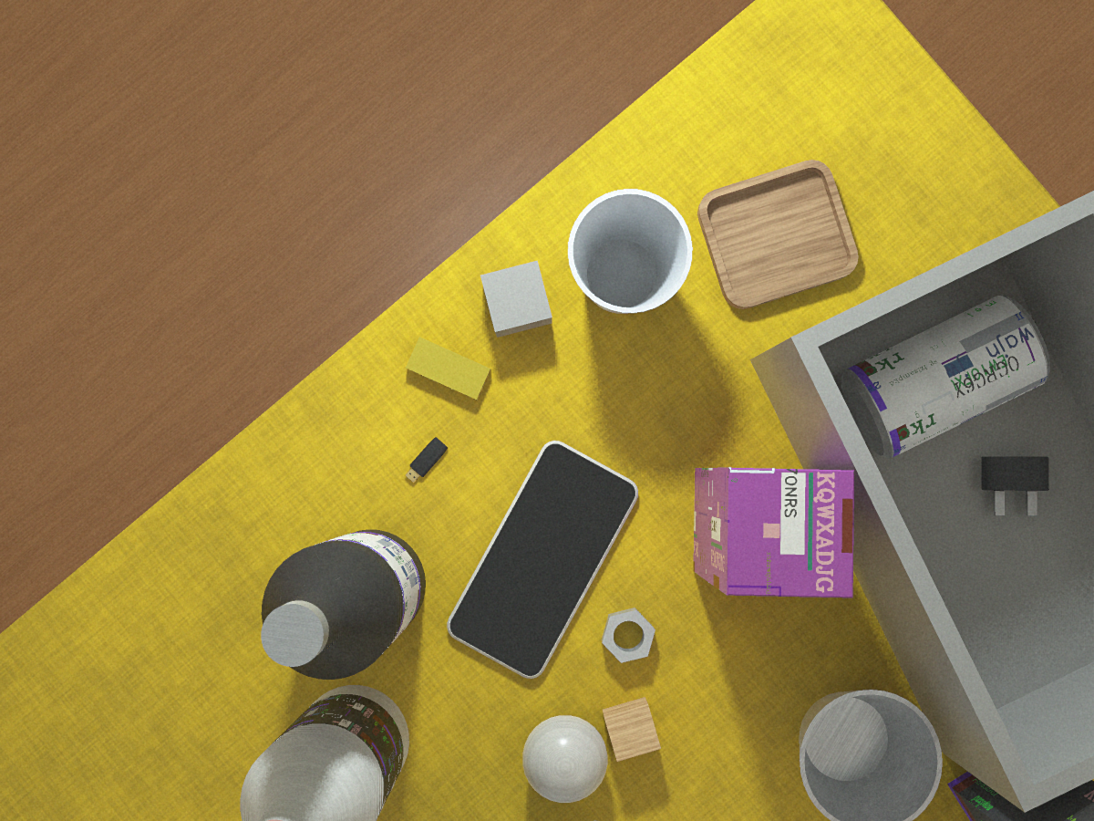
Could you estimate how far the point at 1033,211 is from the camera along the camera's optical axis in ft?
3.277

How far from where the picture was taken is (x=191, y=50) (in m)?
1.911

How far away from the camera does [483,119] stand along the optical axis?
6.254 ft

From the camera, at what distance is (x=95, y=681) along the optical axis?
987 millimetres

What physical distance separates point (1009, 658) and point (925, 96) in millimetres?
393

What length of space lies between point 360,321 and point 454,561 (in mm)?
950

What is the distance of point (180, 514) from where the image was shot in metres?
0.992

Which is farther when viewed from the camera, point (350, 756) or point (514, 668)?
point (514, 668)

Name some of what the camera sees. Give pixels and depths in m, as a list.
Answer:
- ball (564, 759): 0.929 m
- cube (517, 298): 0.958 m

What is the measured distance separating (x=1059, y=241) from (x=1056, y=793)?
332mm

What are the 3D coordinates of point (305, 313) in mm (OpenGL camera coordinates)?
(-318, 128, -1896)

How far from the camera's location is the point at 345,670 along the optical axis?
0.792 m

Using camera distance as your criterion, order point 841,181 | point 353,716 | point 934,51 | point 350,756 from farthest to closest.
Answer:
point 934,51 → point 841,181 → point 353,716 → point 350,756

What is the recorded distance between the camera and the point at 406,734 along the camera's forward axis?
971mm

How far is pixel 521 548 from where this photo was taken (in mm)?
982

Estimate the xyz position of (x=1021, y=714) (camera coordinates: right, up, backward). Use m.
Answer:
(0.313, -0.200, -0.946)

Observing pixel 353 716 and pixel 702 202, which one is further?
pixel 702 202

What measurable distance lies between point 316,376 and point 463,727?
0.262 m
